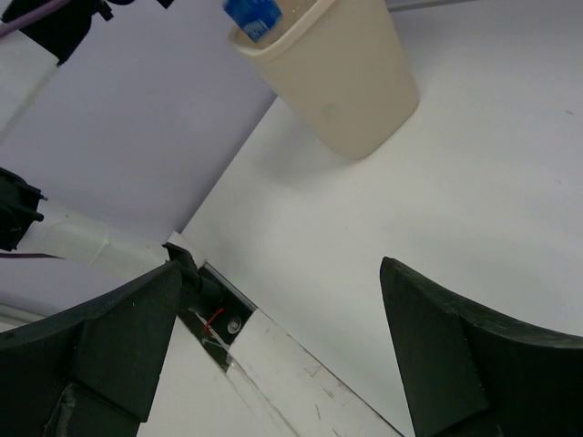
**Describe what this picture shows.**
A tilted view from a gripper with dark fingers shows a beige bin with a blue object at its opening on a white surface, with part of a white robot arm and cables at the left.

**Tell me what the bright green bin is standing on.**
The bin is beige, not green; it's on a white surface.

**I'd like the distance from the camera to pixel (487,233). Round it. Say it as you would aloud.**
forty-five centimetres

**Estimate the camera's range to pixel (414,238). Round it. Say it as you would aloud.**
fifty centimetres

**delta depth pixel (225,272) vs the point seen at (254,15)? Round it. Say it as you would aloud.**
twenty-one centimetres

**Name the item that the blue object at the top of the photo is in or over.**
A beige bin

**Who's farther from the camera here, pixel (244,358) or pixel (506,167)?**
pixel (244,358)

